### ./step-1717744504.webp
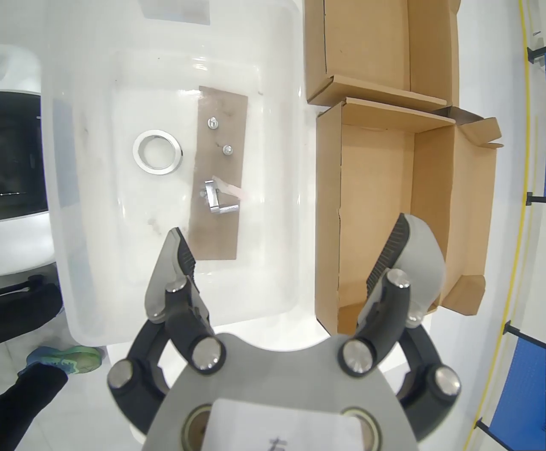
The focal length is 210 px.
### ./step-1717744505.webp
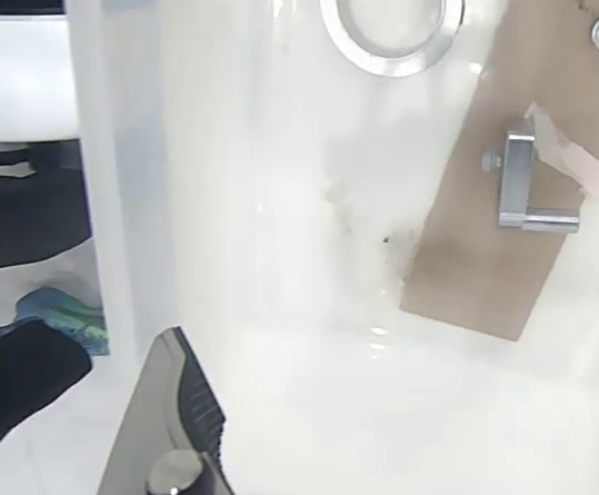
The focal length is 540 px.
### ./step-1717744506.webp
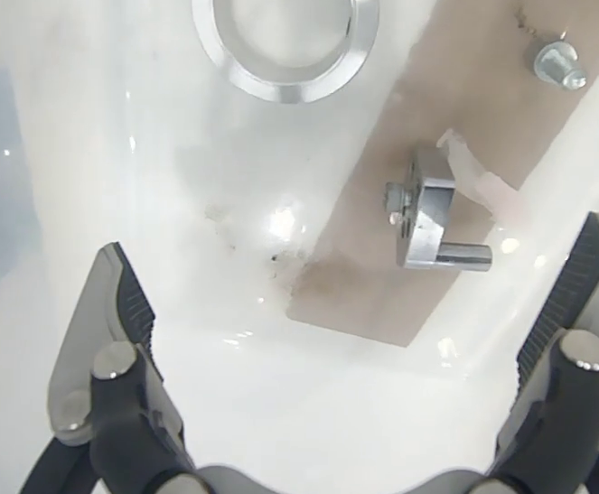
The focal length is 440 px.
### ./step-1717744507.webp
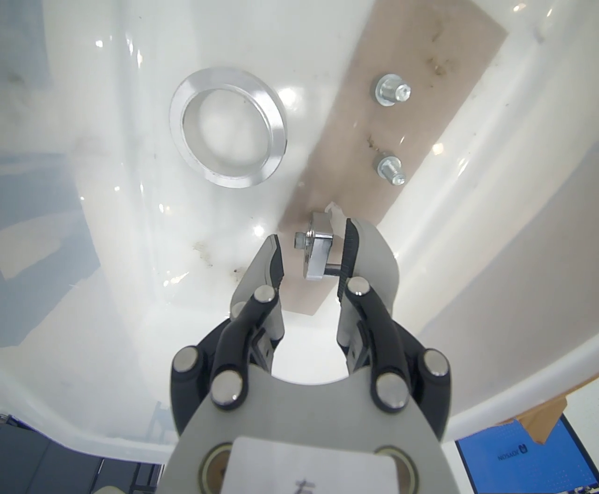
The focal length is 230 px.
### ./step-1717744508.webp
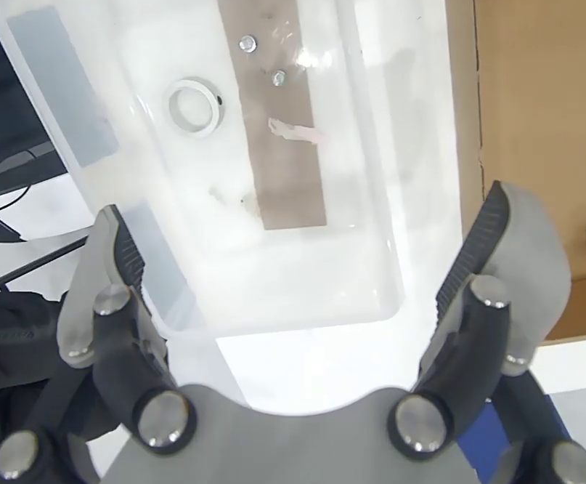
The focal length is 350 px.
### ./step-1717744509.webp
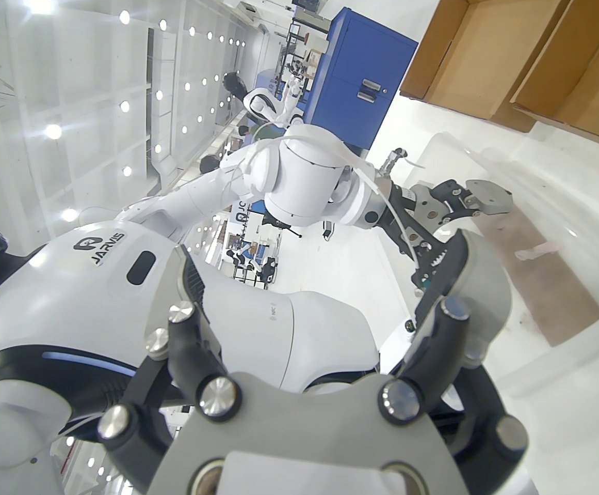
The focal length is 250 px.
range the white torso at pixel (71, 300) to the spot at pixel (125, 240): 11.4 centimeters
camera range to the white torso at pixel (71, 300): 29.9 centimeters
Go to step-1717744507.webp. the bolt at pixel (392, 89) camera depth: 9.5 centimeters
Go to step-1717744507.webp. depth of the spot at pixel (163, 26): 8.0 centimeters
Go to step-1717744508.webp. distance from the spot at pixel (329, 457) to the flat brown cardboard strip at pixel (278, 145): 26.3 centimeters
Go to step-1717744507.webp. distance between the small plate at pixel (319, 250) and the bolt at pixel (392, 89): 8.1 centimeters
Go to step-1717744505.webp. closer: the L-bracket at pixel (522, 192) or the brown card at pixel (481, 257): the L-bracket
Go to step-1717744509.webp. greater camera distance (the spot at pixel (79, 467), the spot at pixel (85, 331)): the spot at pixel (79, 467)
